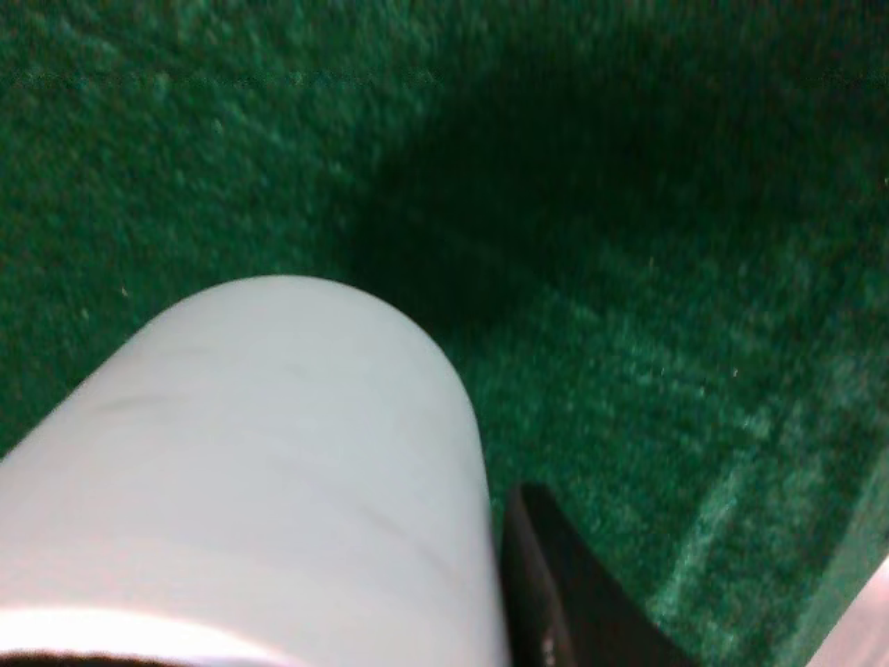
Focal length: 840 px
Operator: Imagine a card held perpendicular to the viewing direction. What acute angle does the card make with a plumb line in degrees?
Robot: 78 degrees
